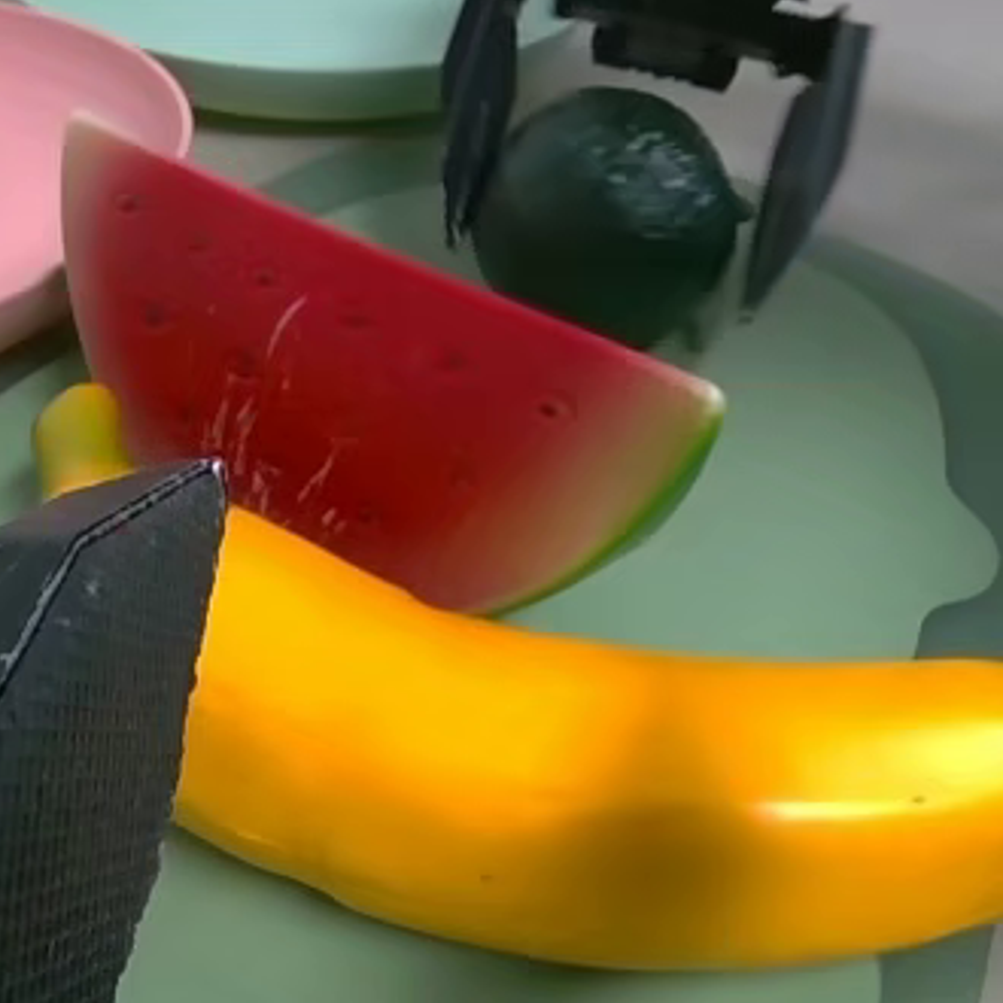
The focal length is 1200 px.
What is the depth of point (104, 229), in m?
0.219
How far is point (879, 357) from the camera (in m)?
0.283
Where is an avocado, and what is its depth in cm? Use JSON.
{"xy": [606, 223], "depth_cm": 24.6}
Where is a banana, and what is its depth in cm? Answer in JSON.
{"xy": [579, 800], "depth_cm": 14.5}
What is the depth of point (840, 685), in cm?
16.3
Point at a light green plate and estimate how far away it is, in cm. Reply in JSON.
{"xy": [864, 503], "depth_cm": 23.9}
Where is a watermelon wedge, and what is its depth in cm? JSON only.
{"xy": [402, 417], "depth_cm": 19.0}
